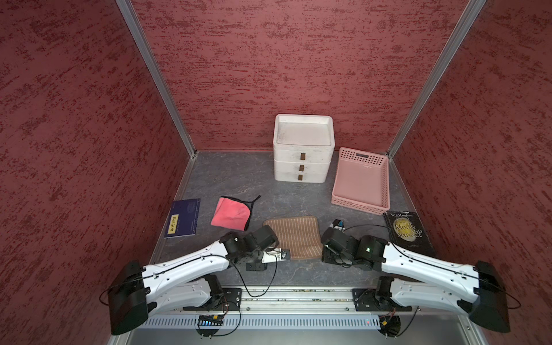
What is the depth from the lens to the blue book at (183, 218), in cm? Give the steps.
True size ≈ 13.4 cm
Edge pixels: (169, 216), (197, 220)
Size in the image = √((197 - 169)² + (220 - 216)²) = 28 px
Focal length ≈ 210 px
Depth = focal length · true size / size in the image = 210 · 13.4 / 28 = 100.5 cm
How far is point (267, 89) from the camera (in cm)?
95.8
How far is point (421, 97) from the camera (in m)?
0.969
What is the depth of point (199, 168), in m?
1.158
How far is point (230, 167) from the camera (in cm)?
116.2
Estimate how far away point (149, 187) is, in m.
0.871
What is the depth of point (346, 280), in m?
0.801
